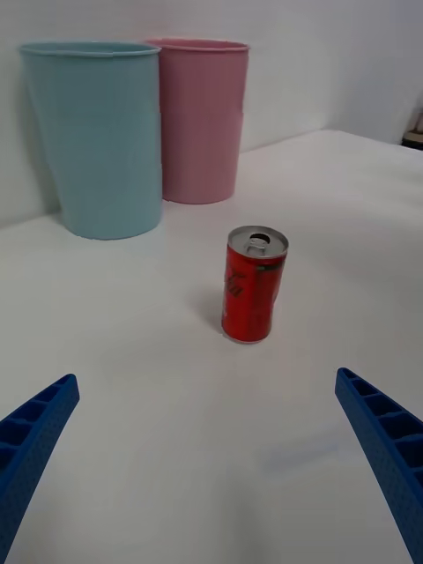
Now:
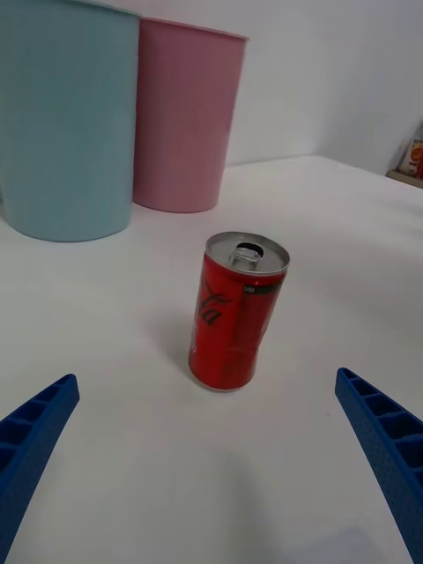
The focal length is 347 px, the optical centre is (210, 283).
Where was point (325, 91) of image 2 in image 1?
[330, 67]
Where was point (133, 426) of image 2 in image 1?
[187, 369]
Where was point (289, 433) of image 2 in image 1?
[298, 368]
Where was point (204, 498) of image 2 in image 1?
[239, 409]
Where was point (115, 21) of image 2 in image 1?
[141, 62]
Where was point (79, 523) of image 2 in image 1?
[162, 425]
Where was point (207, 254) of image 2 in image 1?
[229, 245]
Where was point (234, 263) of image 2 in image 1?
[248, 251]
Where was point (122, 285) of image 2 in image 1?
[164, 270]
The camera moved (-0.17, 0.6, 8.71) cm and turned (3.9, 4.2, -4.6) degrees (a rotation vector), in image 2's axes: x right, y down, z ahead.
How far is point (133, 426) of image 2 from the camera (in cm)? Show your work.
Same point in image 1: (187, 369)
Lens distortion: small
Corrected for the turn = (187, 369) rotated by (-3.9, -4.2, 4.6) degrees = (153, 392)
Shift in y = 392 - 426 = -34 px
Pixels from centre = 392 - 283 = 109 px
Depth = (focal length * move down - pixels from centre * move ahead) / shift = (347 * 0.6 - 109 * 8.71) / (-34) = (208.2 - 949.39) / (-34) = -741.19 / (-34) = 21.8 cm
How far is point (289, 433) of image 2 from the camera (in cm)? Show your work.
Same point in image 1: (298, 368)
Lens distortion: small
Corrected for the turn = (298, 368) rotated by (-3.9, -4.2, 4.6) degrees = (265, 398)
Shift in y = 398 - 433 = -35 px
Pixels from centre = 398 - 283 = 115 px
Depth = (focal length * move down - pixels from centre * move ahead) / shift = (347 * 0.6 - 115 * 8.71) / (-35) = (208.2 - 1001.65) / (-35) = -793.45 / (-35) = 22.7 cm
